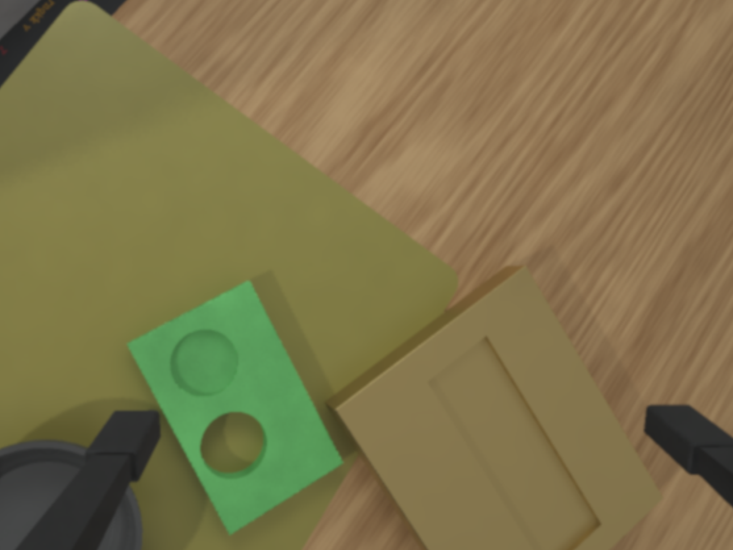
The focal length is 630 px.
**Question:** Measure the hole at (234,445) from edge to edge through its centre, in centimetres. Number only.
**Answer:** 3.7

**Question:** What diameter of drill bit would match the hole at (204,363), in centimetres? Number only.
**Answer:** 3.7

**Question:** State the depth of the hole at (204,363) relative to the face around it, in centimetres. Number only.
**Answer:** 0.3

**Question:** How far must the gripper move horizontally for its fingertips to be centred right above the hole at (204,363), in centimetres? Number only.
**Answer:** 3.0

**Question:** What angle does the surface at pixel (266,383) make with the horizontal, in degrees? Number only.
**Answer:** 0

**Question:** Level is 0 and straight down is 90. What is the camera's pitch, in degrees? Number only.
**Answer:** 71

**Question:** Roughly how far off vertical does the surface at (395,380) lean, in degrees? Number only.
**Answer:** 90

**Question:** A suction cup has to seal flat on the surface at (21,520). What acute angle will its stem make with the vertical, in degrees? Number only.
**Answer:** 0

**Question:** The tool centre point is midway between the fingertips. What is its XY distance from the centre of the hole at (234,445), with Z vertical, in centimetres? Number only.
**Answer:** 6.1

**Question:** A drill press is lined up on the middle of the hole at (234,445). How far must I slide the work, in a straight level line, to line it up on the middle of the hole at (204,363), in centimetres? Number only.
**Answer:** 4.9

